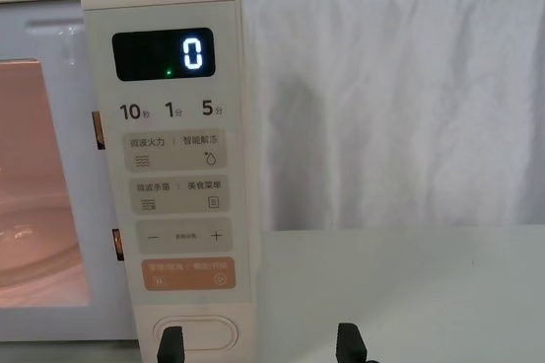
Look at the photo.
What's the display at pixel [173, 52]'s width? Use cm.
2.3
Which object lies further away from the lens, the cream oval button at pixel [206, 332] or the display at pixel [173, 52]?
cream oval button
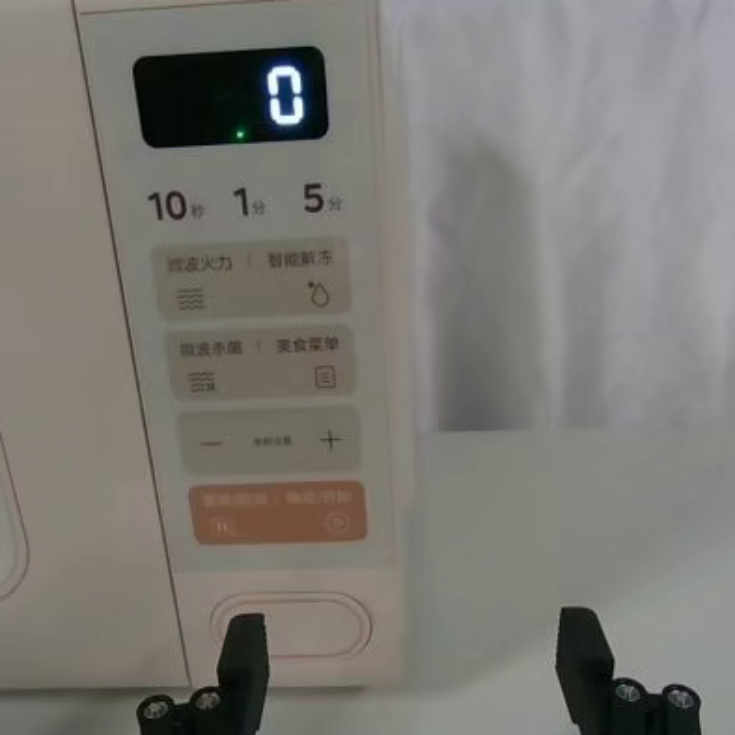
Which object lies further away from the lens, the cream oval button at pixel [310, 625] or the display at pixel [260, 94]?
cream oval button
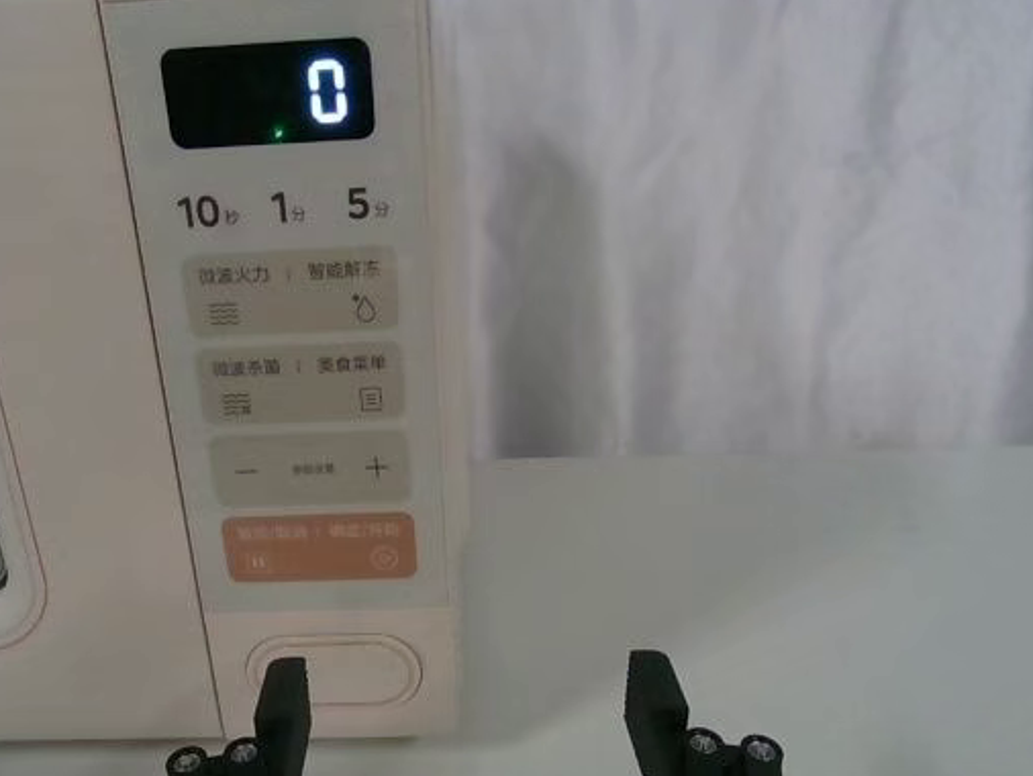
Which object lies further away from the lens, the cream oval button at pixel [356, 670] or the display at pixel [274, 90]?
cream oval button
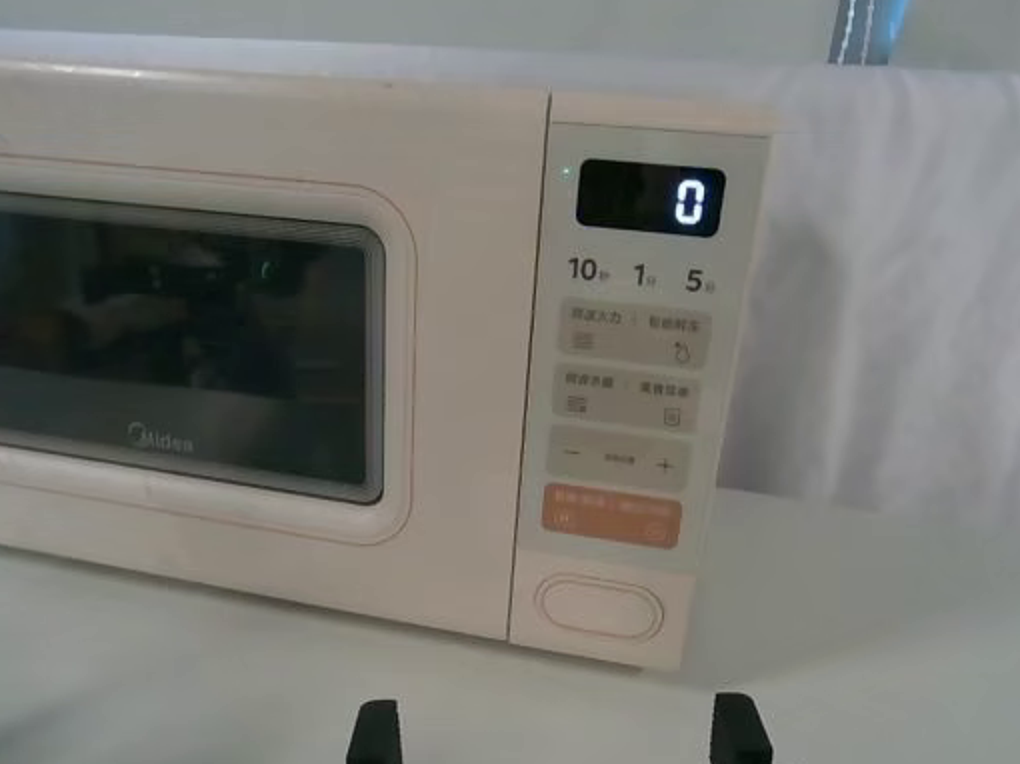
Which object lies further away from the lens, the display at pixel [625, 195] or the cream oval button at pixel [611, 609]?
cream oval button
